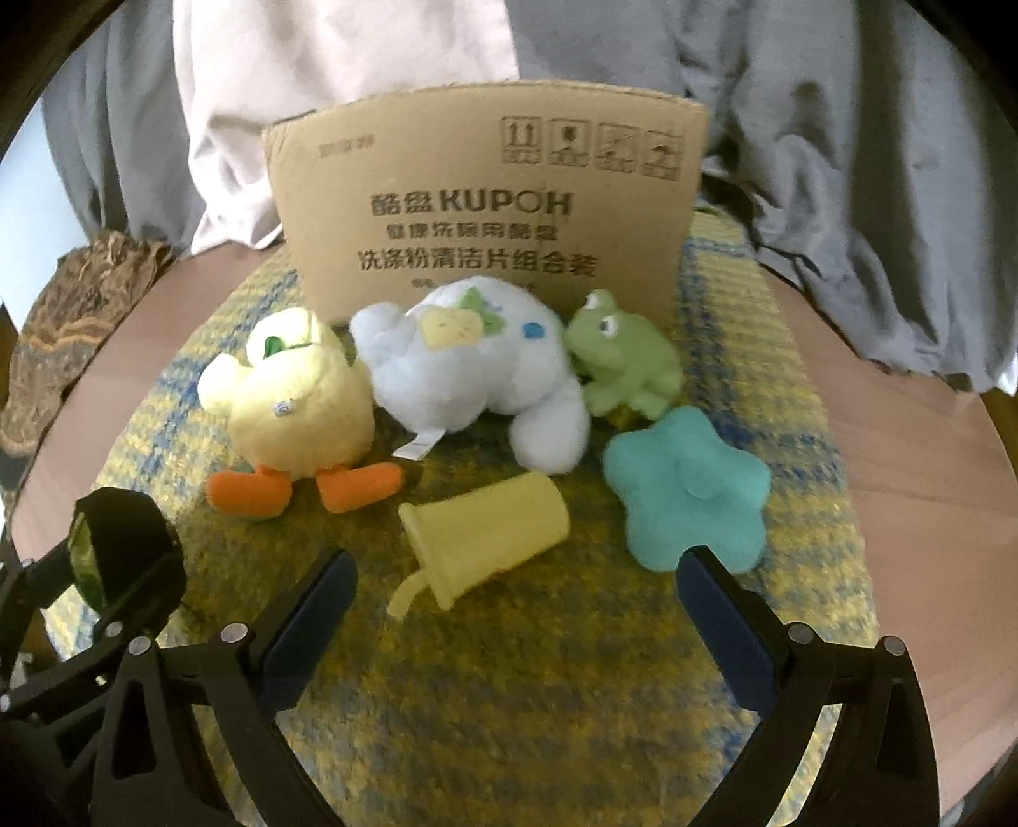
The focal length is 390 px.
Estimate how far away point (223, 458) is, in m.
0.19
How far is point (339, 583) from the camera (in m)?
0.09
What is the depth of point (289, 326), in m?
0.18
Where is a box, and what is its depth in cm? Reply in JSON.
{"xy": [557, 187], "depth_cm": 15.9}
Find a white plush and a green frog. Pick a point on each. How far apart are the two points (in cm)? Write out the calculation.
White plush: pixel (432, 389), depth ≈ 14.9 cm
Green frog: pixel (630, 363), depth ≈ 15.9 cm
Offset in the image plane ≈ 8.2 cm
Depth offset = 15.9 − 14.9 = 1.0 cm
Total distance = √(offset in the image plane² + depth offset²) = √(8.2² + 1.0²) = 8.3 cm
